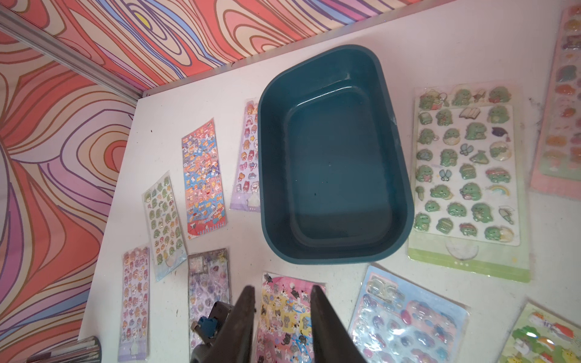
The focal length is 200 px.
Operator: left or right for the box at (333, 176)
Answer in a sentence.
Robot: For alignment with the box at (333, 176), the direction of travel is right.
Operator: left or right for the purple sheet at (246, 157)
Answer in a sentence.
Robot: For alignment with the purple sheet at (246, 157), the direction of travel is left.
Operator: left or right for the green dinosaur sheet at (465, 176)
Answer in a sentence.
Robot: For alignment with the green dinosaur sheet at (465, 176), the direction of travel is right.
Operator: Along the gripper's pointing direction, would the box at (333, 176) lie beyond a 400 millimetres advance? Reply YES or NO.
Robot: NO.
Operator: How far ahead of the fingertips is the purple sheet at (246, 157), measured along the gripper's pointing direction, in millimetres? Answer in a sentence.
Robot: Along the gripper's pointing direction, the purple sheet at (246, 157) lies ahead of the fingertips by 298 millimetres.
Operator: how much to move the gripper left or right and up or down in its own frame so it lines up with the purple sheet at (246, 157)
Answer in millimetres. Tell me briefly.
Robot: Move the gripper 68 millimetres left and 46 millimetres down.
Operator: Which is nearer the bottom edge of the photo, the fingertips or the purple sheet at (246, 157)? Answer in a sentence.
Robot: The fingertips are nearer the bottom of the photo than the purple sheet at (246, 157).
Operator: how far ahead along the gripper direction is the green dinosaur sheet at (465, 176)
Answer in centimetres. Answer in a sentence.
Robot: The remaining forward travel before the fingers are even with the green dinosaur sheet at (465, 176) is 14.7 centimetres.
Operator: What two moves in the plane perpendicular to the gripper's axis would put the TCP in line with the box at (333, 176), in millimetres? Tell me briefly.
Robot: You'd move 75 millimetres right and 39 millimetres down.
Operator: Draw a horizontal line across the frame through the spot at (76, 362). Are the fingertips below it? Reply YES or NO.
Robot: NO.
